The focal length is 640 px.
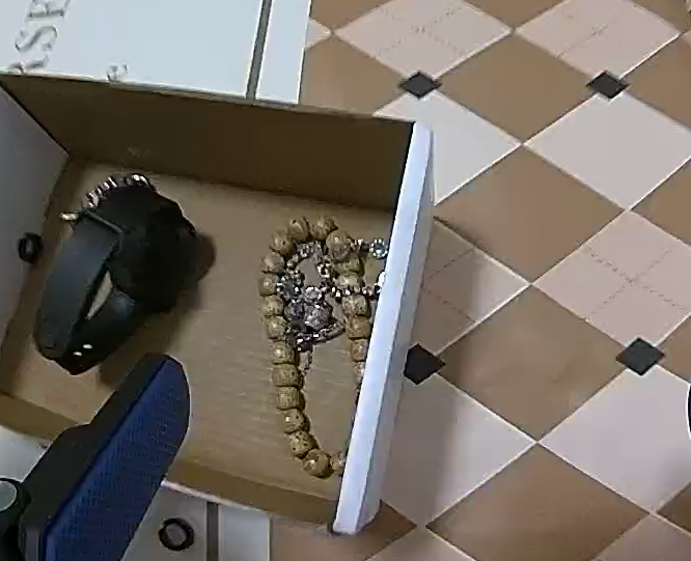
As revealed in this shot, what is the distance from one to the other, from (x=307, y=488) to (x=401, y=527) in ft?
0.12

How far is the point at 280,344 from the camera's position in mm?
238

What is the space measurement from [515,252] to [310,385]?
0.09 metres

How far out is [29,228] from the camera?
263 mm

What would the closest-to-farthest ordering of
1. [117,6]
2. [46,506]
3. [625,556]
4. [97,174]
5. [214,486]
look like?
[46,506] → [214,486] → [625,556] → [97,174] → [117,6]

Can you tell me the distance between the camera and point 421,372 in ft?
0.76

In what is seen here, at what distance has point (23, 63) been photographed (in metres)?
0.31

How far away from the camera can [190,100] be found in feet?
0.66

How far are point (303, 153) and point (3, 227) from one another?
13.7 cm

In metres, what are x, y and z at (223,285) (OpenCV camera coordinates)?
(-0.048, 0.003, 0.252)

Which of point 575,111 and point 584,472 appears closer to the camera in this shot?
point 584,472

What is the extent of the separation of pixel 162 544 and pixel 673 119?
0.27m

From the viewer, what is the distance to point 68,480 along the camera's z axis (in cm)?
7.9

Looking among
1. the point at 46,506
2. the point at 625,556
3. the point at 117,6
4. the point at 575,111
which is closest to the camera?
the point at 46,506

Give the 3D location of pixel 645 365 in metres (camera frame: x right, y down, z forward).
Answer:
(0.110, 0.035, 0.218)

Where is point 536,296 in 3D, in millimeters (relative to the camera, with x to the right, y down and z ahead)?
(71, 7, 233)

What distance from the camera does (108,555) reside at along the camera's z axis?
0.271 feet

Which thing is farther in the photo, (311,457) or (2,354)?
(2,354)

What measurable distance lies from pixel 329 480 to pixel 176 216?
0.366 ft

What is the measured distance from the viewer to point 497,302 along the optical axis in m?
0.23

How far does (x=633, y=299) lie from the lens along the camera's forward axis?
22.6cm

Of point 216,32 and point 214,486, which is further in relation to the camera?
point 216,32

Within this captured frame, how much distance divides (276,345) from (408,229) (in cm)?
8.6
